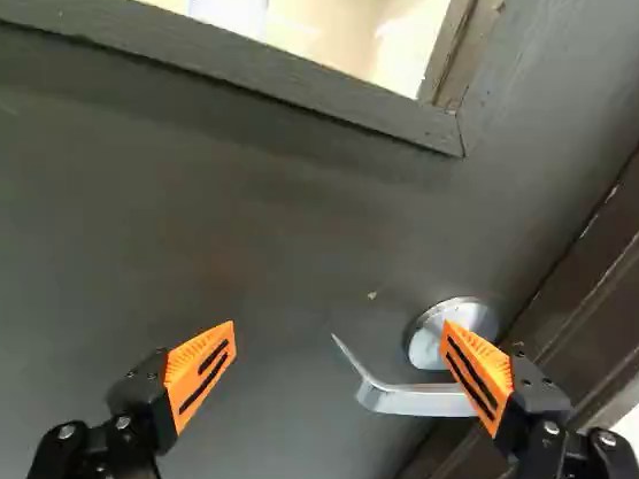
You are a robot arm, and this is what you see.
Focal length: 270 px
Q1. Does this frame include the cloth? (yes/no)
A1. no

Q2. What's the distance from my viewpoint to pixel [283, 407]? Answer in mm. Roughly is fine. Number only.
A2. 257

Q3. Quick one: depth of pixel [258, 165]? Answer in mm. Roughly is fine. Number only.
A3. 169

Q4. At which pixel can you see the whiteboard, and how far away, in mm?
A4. no whiteboard in view

